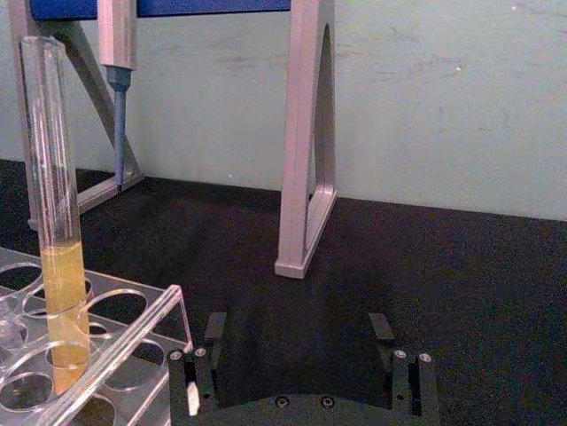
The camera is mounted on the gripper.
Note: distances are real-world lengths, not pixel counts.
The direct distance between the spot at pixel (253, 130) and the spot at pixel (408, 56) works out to 19.5 centimetres.
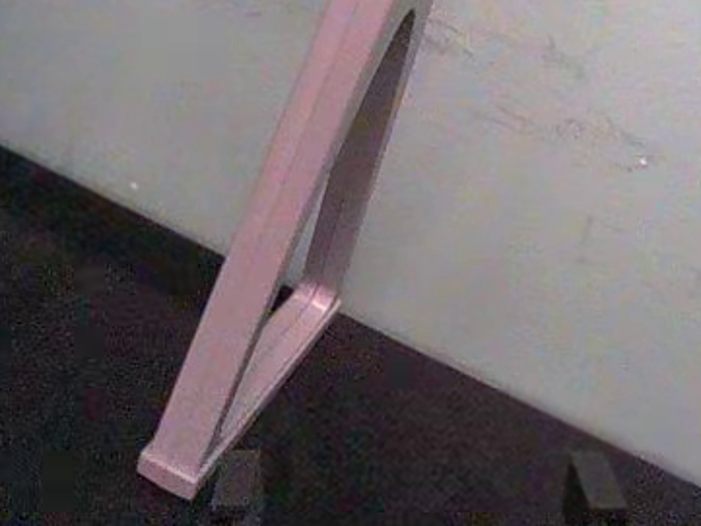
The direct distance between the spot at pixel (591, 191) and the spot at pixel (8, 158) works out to 34.7 centimetres.
